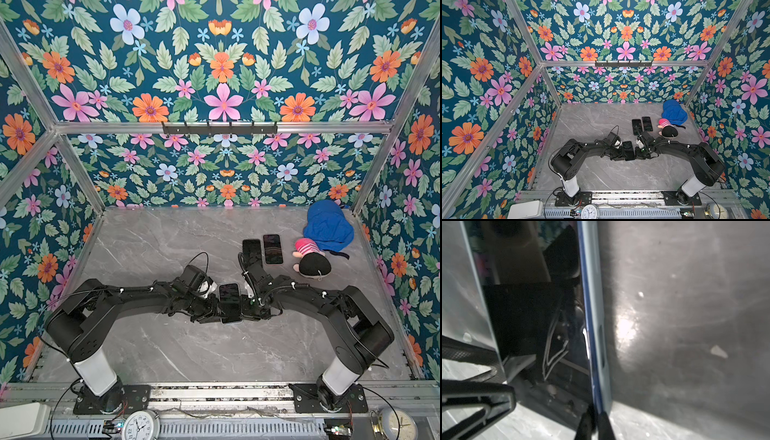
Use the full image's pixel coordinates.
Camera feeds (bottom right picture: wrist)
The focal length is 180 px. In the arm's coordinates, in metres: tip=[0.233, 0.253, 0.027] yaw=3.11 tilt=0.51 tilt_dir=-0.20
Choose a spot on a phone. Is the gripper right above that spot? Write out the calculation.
Phone: pixel (535, 317)
Going straight down, the gripper lands at: (602, 400)
Error right in the image ≈ -0.039 m
Error up in the image ≈ 0.045 m
Image right, in the arm's axes = (cos(yaw), sin(yaw)) = (cos(3.11), sin(3.11)) = (-1.000, 0.032)
Image up, in the arm's axes = (-sin(yaw), cos(yaw)) = (-0.032, -1.000)
Move = error right * image right + error up * image up = -0.039 * (-1.000, 0.032) + 0.045 * (-0.032, -1.000) = (0.038, -0.046) m
Goal = tip + move = (0.233, 0.253) + (0.038, -0.046) = (0.271, 0.207) m
Length of the move = sqrt(0.038^2 + (-0.046)^2) = 0.060 m
Lined up (within 0.02 m)? 0.060 >= 0.02, so no
